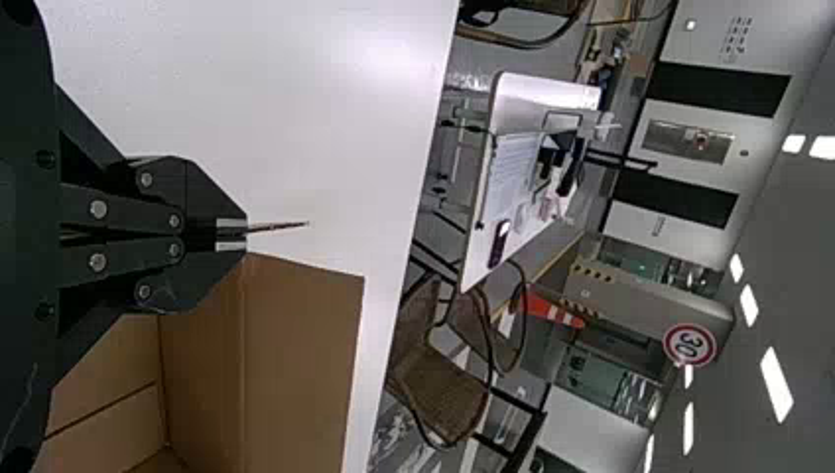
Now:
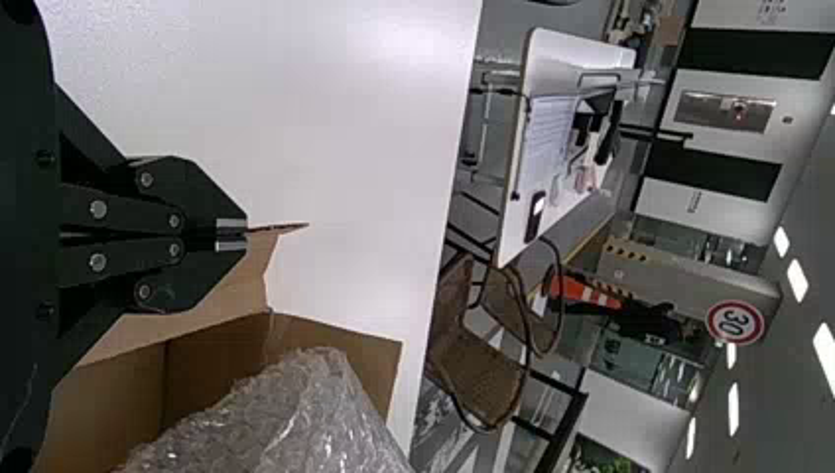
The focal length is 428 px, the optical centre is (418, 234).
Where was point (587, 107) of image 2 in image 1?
[552, 142]
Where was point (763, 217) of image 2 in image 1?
[720, 244]
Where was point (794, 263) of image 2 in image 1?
[747, 288]
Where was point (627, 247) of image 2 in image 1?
[593, 267]
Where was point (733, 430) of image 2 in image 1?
[687, 449]
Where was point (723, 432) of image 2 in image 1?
[678, 451]
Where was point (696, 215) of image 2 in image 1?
[659, 239]
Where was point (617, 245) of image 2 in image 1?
[584, 265]
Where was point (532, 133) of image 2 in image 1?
[497, 167]
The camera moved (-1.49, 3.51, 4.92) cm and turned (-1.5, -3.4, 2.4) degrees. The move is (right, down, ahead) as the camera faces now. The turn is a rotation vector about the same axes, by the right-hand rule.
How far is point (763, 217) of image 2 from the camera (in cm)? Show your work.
Same point in image 1: (720, 244)
Lens distortion: small
Without the rotation = (720, 244) rotated by (1.5, 3.4, -2.4) degrees = (760, 219)
Parallax in x = 760 - 763 = -3 px, too small to triangulate
Estimated depth ≈ 826.6 cm
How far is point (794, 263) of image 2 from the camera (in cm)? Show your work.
Same point in image 1: (747, 288)
Lens distortion: small
Without the rotation = (747, 288) rotated by (1.5, 3.4, -2.4) degrees = (790, 264)
Parallax in x = 790 - 794 = -4 px, too small to triangulate
Estimated depth ≈ 629.6 cm
